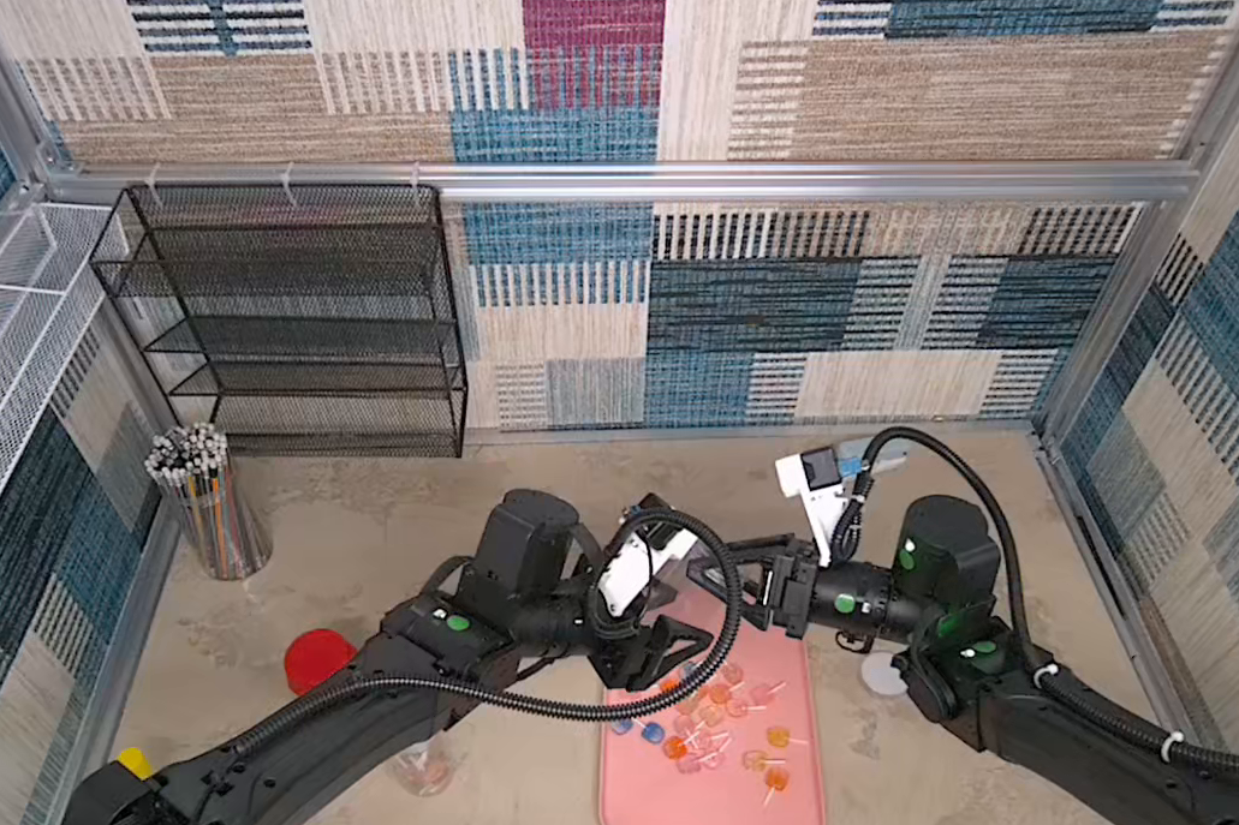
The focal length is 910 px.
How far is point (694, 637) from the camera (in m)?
0.738
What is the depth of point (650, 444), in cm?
124.5
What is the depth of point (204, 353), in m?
1.126
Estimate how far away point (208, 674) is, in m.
1.020
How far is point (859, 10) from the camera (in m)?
0.850
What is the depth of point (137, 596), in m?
1.140
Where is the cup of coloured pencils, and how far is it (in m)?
(196, 460), 0.959 m
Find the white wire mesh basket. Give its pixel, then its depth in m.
(33, 293), 0.892 m
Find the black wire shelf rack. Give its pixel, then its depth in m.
(290, 320), 1.125 m
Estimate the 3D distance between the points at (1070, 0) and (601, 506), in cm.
70.6
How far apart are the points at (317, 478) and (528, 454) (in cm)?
27.8
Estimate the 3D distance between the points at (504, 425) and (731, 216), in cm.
41.6
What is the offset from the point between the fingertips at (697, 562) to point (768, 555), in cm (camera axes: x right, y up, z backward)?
4.7, 0.8, 6.5
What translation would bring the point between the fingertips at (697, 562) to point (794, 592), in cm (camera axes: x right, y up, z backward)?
6.5, -2.0, 7.3
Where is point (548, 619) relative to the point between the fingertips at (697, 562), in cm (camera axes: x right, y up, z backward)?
-12.2, -3.8, 8.9
